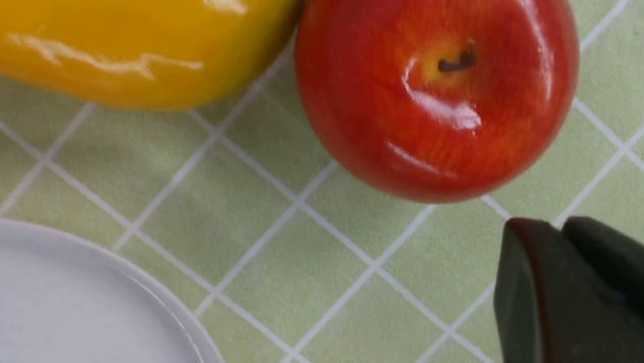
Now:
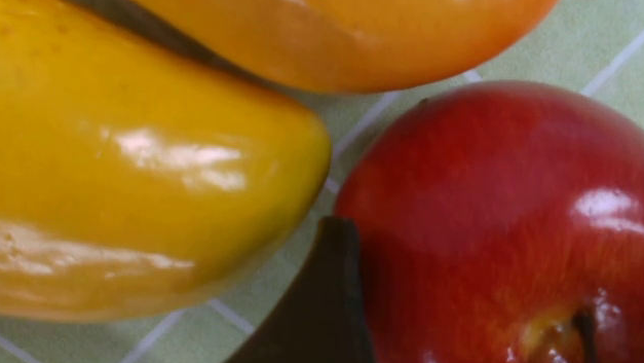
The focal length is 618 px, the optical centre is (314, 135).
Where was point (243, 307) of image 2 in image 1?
on the gripper
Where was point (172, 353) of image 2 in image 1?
on the gripper
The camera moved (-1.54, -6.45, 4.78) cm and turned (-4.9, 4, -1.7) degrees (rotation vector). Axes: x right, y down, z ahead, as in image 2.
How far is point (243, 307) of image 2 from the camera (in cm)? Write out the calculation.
Match in image 1: it moves with the camera, so can't triangulate
Estimated depth ≈ 4.4 cm
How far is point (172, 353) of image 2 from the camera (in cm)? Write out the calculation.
Match in image 1: it moves with the camera, so can't triangulate
Estimated depth ≈ 4.4 cm
